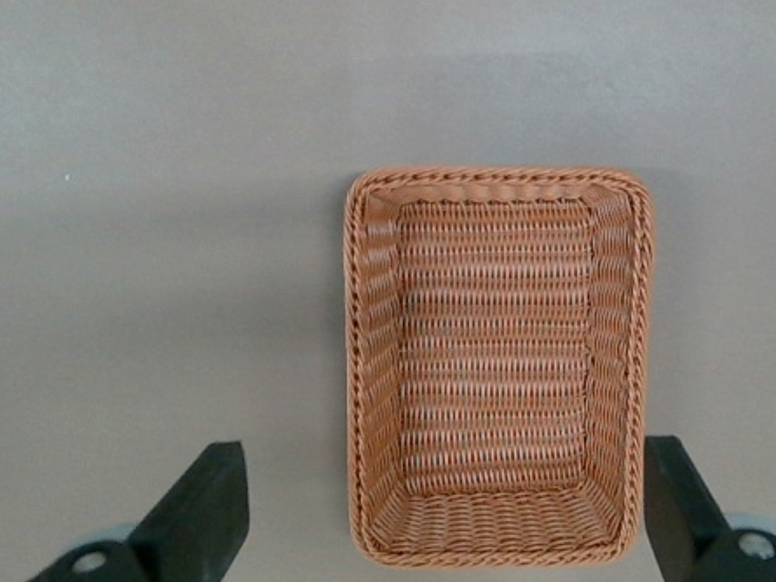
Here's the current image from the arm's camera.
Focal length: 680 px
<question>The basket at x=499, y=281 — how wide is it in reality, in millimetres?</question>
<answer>About 239 millimetres</answer>
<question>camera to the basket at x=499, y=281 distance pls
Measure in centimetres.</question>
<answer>About 59.2 centimetres</answer>
